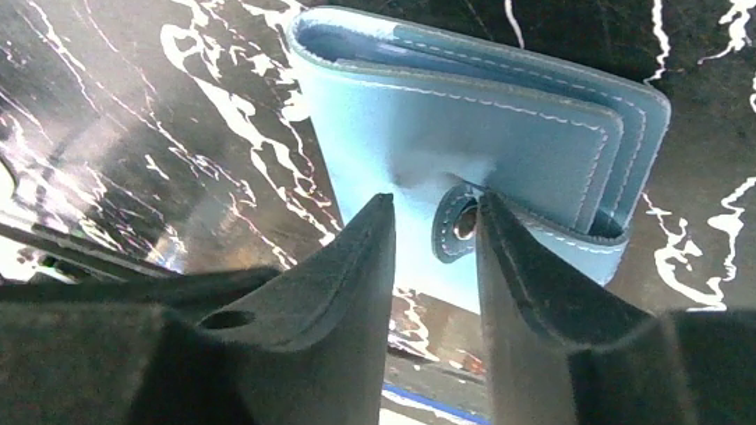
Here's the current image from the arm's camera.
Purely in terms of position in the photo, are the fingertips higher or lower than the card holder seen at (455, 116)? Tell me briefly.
In the photo, the fingertips appear lower than the card holder seen at (455, 116).

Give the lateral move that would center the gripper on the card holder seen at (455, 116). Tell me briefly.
Should be 0.5cm to the right.

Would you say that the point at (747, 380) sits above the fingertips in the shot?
No.

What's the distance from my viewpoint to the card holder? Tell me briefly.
Somewhere near 12.5cm.

